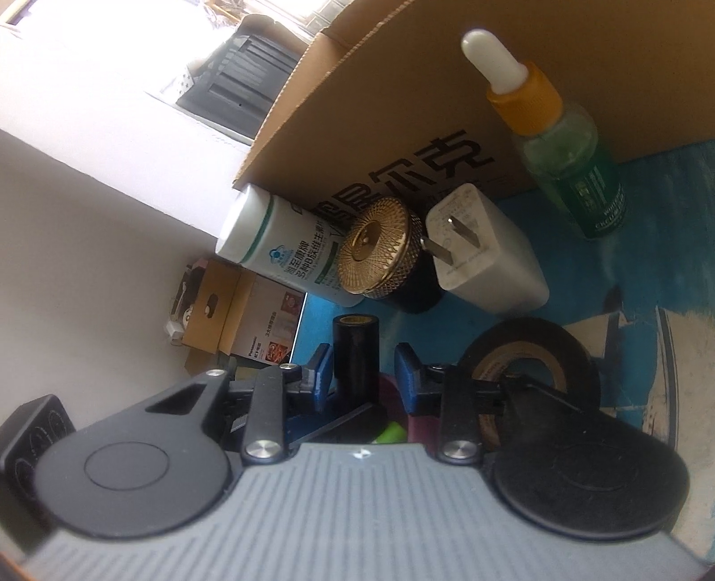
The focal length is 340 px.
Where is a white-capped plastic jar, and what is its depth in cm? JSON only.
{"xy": [271, 237], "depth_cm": 19.8}
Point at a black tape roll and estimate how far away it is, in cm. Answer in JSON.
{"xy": [527, 338], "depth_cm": 12.3}
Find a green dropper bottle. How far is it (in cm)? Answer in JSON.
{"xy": [559, 146], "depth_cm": 9.1}
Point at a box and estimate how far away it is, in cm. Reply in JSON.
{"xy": [383, 107], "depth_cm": 13.4}
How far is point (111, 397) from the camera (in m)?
1.126
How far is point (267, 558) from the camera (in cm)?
3.6
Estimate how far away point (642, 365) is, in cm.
9.1
